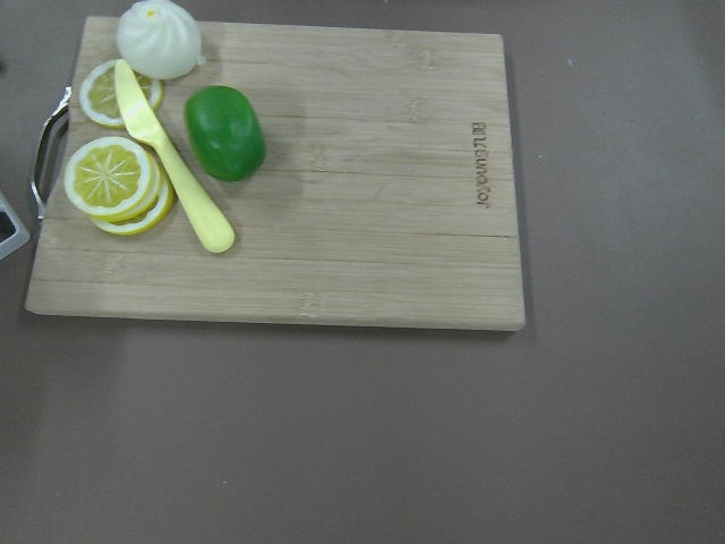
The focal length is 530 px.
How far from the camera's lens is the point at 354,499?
332 millimetres

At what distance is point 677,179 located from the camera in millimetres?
405

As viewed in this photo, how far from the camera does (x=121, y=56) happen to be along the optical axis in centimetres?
40.5

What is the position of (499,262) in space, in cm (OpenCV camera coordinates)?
(9.5, -0.9, 36.7)

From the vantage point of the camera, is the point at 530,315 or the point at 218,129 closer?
the point at 218,129

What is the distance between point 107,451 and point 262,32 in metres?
0.325

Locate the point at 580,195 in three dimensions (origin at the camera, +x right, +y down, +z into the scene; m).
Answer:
(0.164, -0.060, 0.398)

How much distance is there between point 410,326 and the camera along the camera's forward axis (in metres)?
0.360

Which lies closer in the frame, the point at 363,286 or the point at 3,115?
the point at 363,286

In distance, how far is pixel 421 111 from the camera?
40.0 centimetres

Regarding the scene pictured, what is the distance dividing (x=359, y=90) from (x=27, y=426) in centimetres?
32.7

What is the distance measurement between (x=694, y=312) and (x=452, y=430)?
0.195 meters

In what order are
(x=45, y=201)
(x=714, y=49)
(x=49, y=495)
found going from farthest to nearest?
1. (x=714, y=49)
2. (x=45, y=201)
3. (x=49, y=495)

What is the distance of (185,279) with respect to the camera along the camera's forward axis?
355mm

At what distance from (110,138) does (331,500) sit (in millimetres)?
284

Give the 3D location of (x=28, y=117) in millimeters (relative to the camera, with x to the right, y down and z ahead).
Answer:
(-257, -121, 403)

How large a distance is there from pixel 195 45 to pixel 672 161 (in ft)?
1.223

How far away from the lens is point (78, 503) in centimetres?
32.5

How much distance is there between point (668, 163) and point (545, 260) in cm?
13.2

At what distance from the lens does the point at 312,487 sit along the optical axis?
0.333m

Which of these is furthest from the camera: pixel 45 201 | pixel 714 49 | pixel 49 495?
pixel 714 49

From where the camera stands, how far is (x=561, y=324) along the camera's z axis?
0.368 metres
